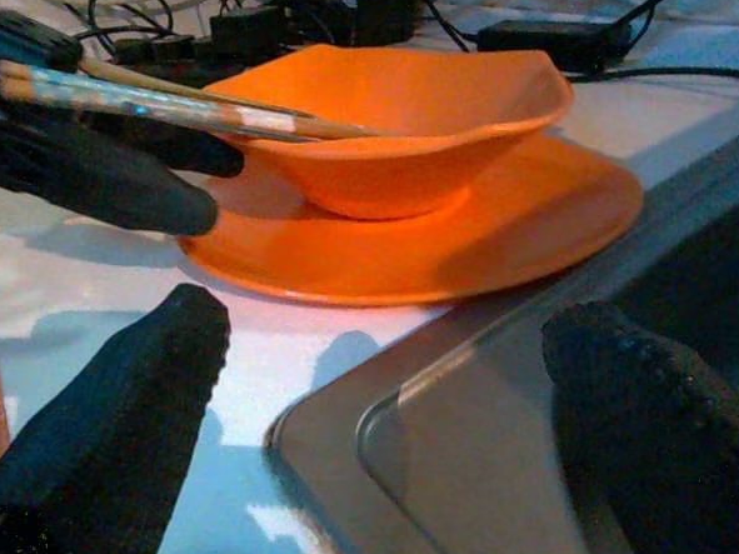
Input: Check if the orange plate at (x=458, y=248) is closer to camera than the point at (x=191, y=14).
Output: Yes
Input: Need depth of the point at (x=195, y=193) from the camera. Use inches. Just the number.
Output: 7.0
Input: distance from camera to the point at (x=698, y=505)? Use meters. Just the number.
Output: 0.064
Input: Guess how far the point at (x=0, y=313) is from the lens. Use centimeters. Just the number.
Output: 22.8
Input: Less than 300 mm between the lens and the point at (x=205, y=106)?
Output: Yes
